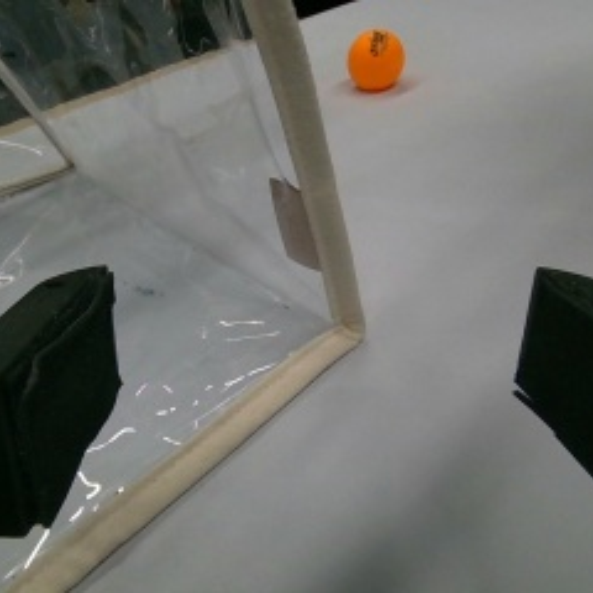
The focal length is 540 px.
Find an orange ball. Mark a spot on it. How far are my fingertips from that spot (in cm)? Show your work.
Where the fingertips would meet: at (329, 306), depth: about 11.2 cm
Orange ball: at (374, 55), depth: about 36.3 cm
Ahead = object depth - fingertip depth = 36.3 - 11.2 = 25.1 cm
Right of the fingertips: about 5.3 cm
Down from the fingertips: about -16.6 cm
Straight-line distance = sqrt(ahead^2 + right^2 + down^2) = sqrt(25.1^2 + 5.3^2 + (-16.6)^2) = 30.6 cm
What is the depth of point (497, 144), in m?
0.302
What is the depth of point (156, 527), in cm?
14.7
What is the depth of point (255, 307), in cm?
21.5
